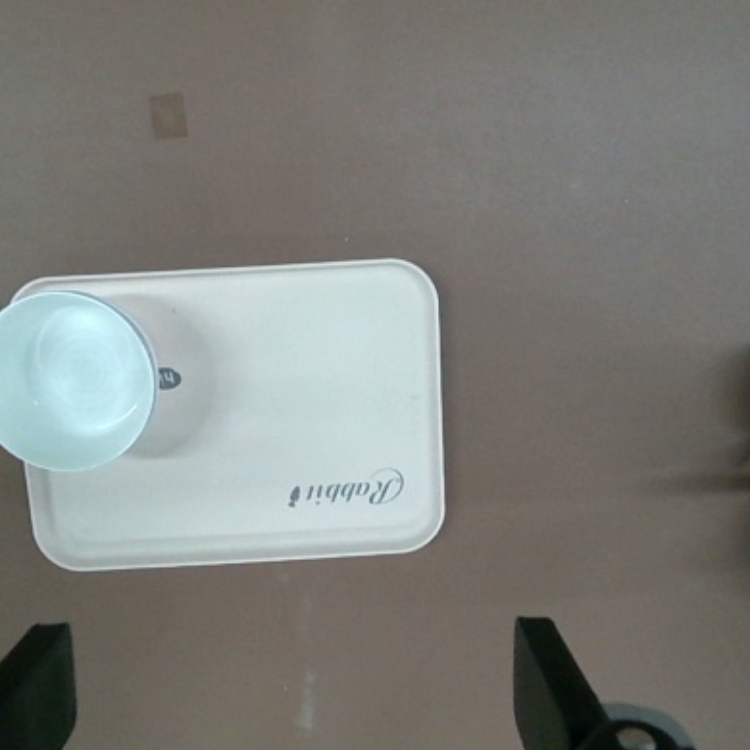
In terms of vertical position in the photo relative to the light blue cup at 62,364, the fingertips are further down.
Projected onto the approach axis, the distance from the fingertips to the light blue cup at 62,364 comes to 14.1 inches.
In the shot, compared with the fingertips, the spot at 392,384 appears higher.
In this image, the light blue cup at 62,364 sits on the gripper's left.
